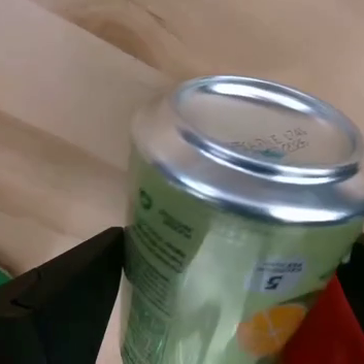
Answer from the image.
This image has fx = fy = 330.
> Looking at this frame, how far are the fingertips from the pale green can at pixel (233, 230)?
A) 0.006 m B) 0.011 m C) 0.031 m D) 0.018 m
C
